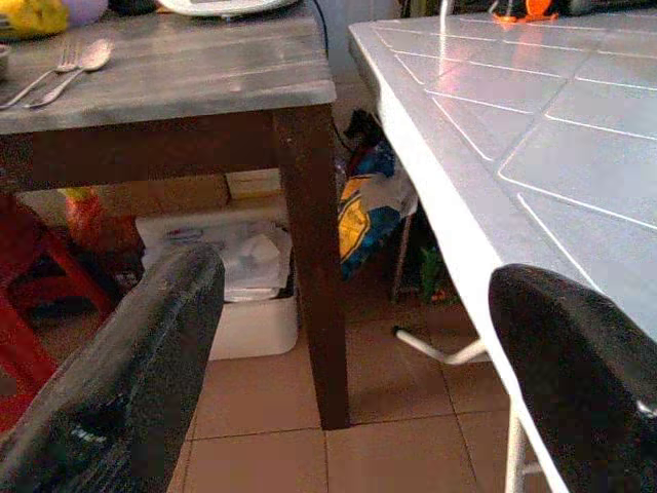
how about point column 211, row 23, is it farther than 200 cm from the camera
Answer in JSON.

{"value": false}

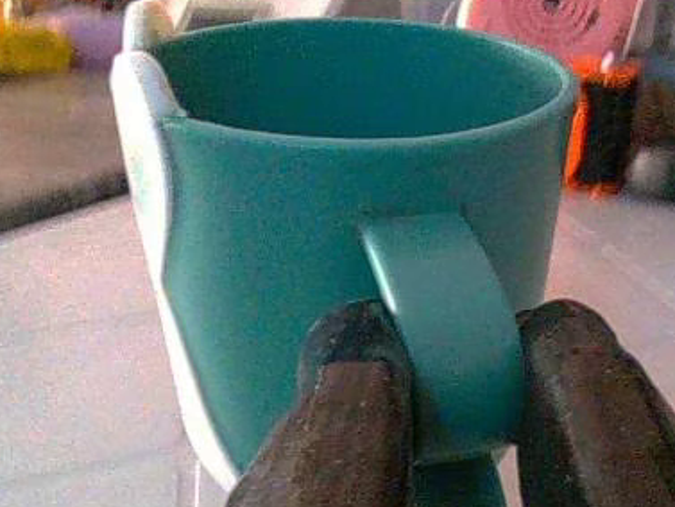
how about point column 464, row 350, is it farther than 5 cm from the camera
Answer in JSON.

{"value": true}

